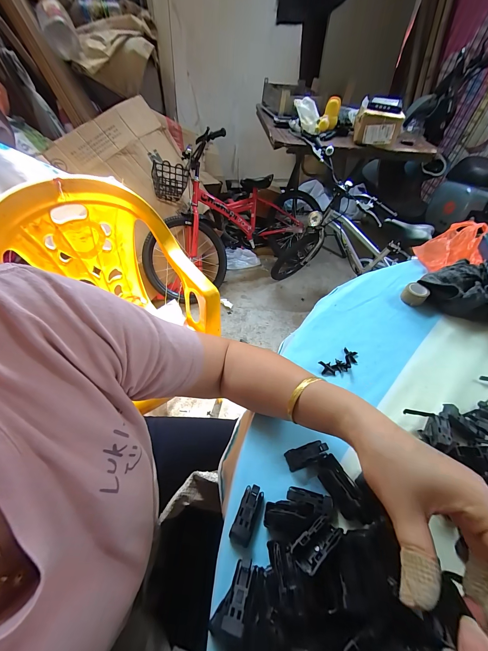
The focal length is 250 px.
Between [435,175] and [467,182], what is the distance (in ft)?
1.61

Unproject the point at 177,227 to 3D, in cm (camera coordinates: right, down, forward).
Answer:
(-39.8, -58.6, 152.8)

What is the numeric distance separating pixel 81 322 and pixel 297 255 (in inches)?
63.47

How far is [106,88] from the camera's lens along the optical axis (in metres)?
1.74

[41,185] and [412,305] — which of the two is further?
[41,185]

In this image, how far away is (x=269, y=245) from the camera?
1943mm

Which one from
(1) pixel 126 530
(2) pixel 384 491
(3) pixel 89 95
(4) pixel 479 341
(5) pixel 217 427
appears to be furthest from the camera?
(3) pixel 89 95

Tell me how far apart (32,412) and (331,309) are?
0.41 metres

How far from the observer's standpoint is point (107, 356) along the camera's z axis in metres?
0.21

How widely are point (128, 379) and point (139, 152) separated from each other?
1.75 m

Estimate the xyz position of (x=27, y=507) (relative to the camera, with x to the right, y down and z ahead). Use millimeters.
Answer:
(-136, 114, 159)

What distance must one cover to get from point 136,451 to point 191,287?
68.0 cm

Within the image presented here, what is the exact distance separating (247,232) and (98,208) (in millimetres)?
1074

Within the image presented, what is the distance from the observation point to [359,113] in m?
1.38

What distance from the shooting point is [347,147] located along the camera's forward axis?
1363 mm

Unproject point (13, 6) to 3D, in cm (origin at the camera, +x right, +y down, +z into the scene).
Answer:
(-135.6, -187.4, 149.7)

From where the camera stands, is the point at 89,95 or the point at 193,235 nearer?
the point at 193,235

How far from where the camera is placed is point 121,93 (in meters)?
1.75

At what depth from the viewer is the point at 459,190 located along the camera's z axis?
1.64m

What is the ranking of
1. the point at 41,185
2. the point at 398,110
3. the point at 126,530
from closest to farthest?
the point at 126,530 → the point at 41,185 → the point at 398,110

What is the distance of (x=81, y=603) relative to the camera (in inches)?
7.69

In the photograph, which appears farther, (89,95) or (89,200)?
(89,95)

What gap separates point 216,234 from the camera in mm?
1609
